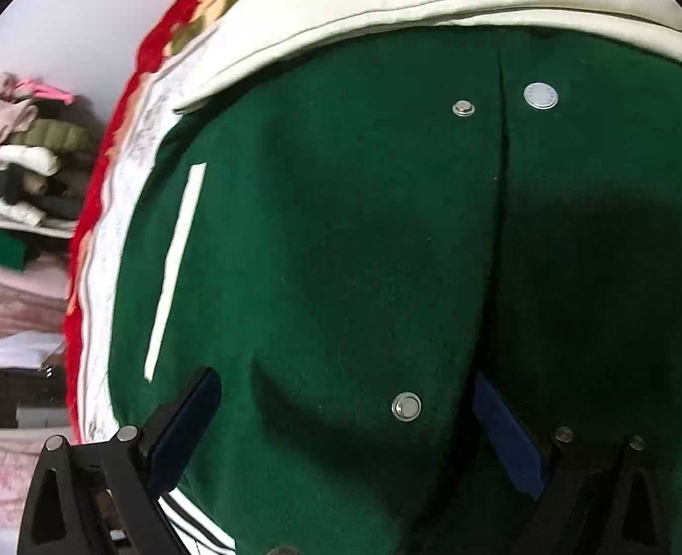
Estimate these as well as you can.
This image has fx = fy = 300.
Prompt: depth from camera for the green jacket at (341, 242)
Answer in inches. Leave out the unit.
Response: 5.0

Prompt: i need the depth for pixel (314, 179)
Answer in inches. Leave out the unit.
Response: 5.5

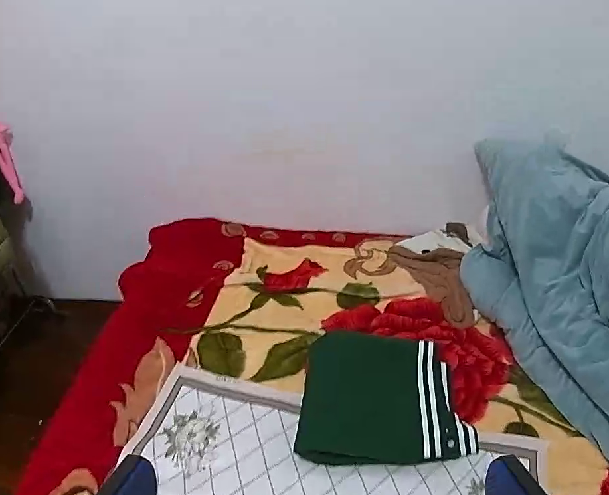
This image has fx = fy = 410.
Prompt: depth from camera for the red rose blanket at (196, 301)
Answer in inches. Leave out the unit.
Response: 43.2

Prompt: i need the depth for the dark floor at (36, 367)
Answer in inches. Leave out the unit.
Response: 56.8

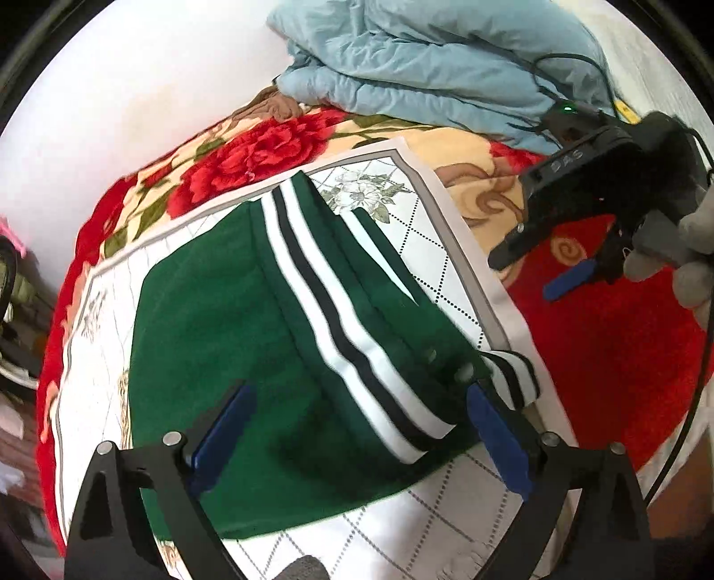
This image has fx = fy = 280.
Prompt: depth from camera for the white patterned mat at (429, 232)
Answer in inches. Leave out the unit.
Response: 14.1

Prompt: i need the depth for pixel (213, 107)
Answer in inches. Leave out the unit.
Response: 31.2

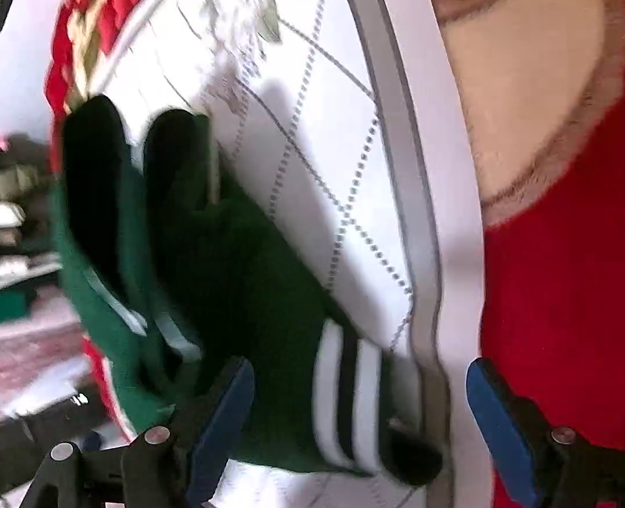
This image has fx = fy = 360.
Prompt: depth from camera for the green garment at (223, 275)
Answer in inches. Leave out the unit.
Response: 6.3

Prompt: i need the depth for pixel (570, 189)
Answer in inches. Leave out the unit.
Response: 3.5

